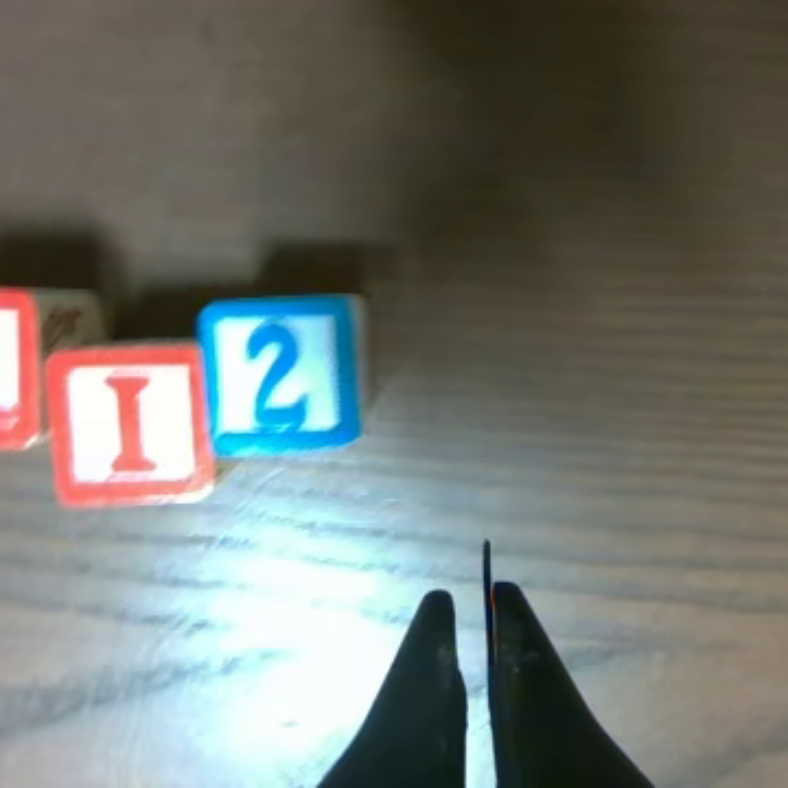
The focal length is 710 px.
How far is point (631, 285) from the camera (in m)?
0.172
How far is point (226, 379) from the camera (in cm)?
13.9
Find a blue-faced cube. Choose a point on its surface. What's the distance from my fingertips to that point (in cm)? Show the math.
Where the fingertips would meet: at (456, 651), depth ≈ 9.5 cm
Blue-faced cube: at (281, 342), depth ≈ 13.8 cm
Ahead = object depth - fingertip depth = 13.8 - 9.5 = 4.3 cm
Right of the fingertips ≈ -3.4 cm
Down from the fingertips ≈ -4.4 cm
Total distance = sqrt(ahead^2 + right^2 + down^2) = sqrt(4.3^2 + (-3.4)^2 + (-4.4)^2) = 7.0 cm
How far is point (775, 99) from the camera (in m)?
0.168
